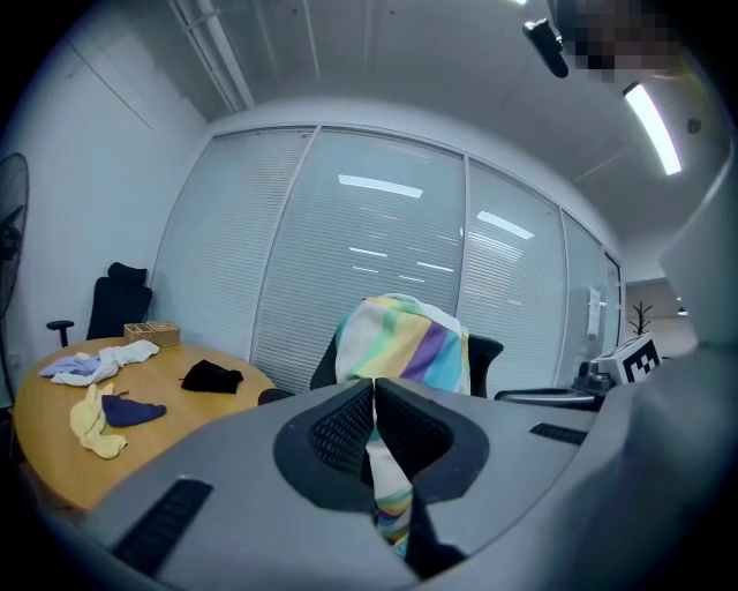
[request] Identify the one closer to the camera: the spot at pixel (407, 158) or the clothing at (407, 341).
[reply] The clothing at (407, 341)
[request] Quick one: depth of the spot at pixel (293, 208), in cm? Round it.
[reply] Around 90 centimetres
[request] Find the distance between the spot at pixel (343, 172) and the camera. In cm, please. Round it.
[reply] Around 95 centimetres
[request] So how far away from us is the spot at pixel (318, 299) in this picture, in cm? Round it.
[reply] Around 87 centimetres
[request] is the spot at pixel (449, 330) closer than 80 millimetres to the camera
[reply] No
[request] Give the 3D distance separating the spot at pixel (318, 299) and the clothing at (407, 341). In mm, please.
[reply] Around 775 millimetres
